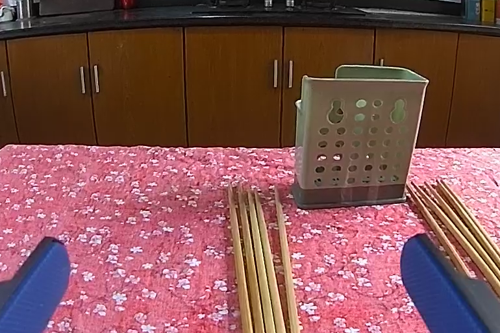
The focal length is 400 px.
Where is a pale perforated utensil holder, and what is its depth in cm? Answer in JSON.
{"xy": [360, 118], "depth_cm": 39.2}
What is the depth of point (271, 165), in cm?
52.8
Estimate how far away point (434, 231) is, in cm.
36.6
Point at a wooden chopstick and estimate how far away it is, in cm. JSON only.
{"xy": [284, 238], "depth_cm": 36.3}
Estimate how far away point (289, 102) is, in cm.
159.8
